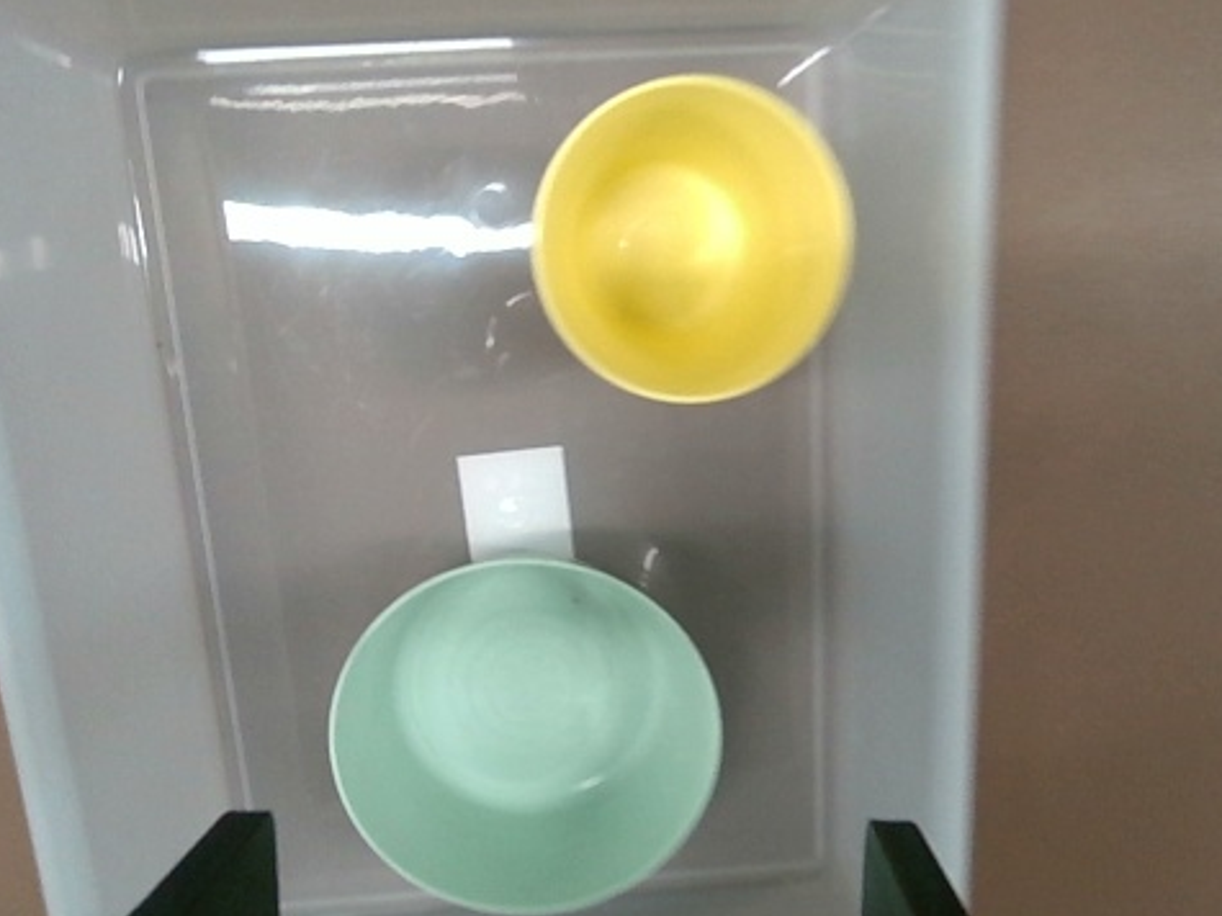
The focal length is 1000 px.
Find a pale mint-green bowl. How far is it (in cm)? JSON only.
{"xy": [520, 708], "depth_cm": 35.6}
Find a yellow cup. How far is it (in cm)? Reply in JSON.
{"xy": [693, 204], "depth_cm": 31.7}
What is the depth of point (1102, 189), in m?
0.328
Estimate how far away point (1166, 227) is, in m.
0.332
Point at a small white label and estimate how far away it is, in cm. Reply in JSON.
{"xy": [515, 500], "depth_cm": 33.9}
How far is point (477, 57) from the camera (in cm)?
30.6
